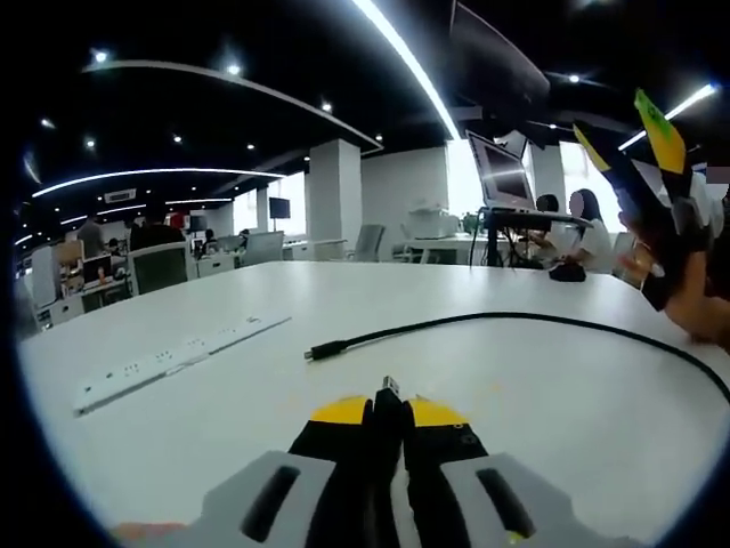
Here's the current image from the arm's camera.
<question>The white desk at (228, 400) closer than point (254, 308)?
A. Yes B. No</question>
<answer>A.</answer>
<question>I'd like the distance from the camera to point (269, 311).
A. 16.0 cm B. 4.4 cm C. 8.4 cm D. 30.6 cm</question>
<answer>D.</answer>
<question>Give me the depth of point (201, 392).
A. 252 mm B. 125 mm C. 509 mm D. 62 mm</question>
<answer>B.</answer>
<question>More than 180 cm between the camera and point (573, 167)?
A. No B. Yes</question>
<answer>B.</answer>
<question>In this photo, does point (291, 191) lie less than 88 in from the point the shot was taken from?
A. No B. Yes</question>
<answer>A.</answer>
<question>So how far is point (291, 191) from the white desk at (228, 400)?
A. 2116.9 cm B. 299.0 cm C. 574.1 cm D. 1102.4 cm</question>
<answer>C.</answer>
